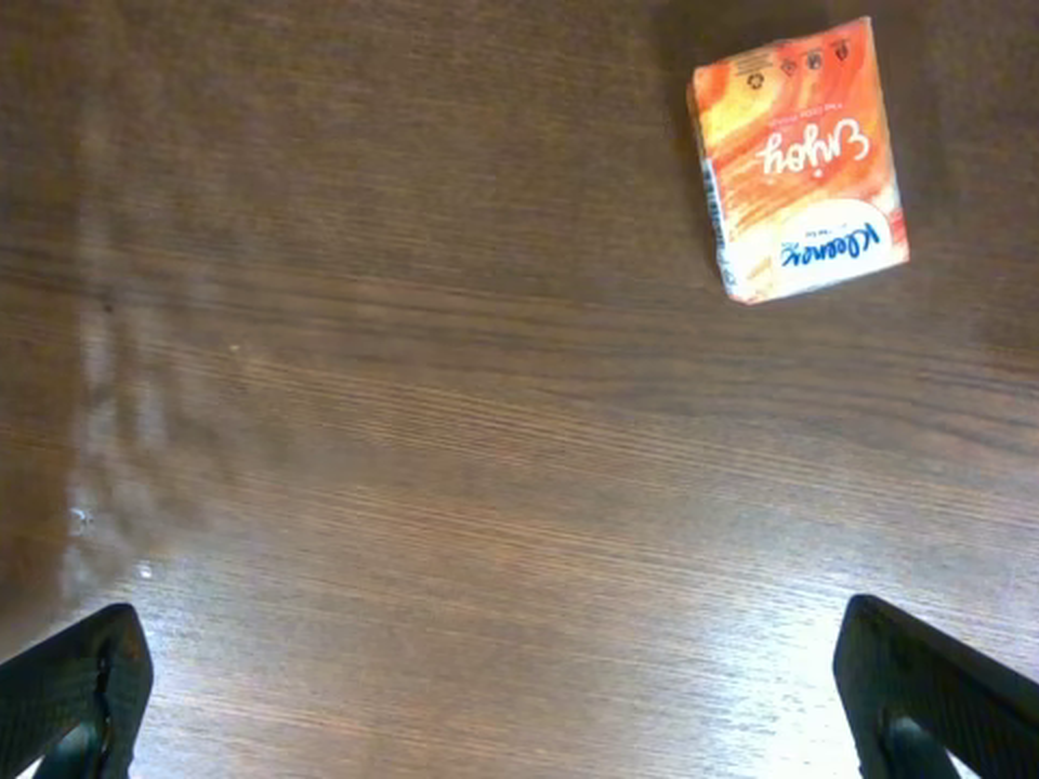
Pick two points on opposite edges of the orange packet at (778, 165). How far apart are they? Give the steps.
Actual size: about 5.5 cm
Edges: (703, 180), (889, 145)
Size in pixels = sqrt((889 - 703)^2 + (180 - 145)^2) = 189 px
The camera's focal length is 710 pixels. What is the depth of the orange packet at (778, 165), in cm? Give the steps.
Distance = focal length * actual size / size in pixels = 710 * 5.5 / 189 = 20.7 cm
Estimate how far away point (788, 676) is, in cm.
29.0
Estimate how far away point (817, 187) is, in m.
0.215
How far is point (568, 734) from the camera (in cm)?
30.4
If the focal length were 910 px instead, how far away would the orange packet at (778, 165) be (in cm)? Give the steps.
Distance = focal length * actual size / size in pixels = 910 * 5.5 / 189 = 26.5 cm
